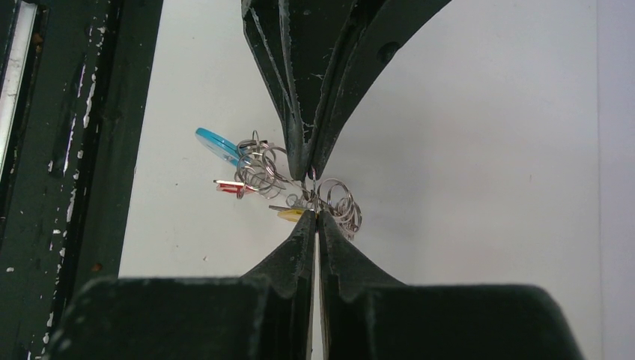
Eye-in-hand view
1. What is the depth value of the surface at [603, 282], in centimetres? Digits only.
52.3
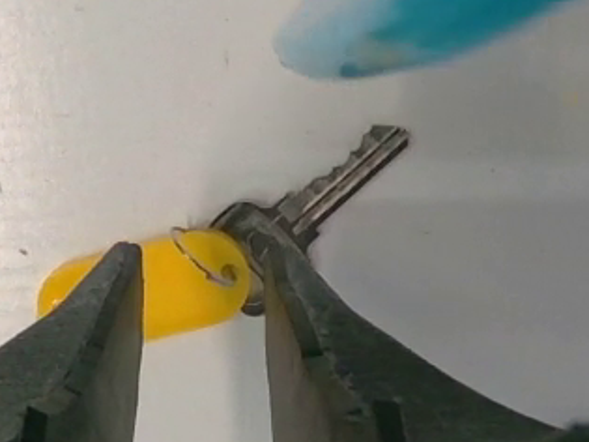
2. What is the depth value of the surface at [328, 178], in centimetres? Digits only.
17.5
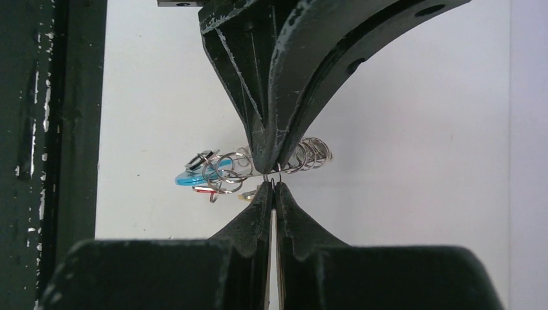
3. What is the depth value of the surface at [208, 146], in centimetres? Digits only.
31.1
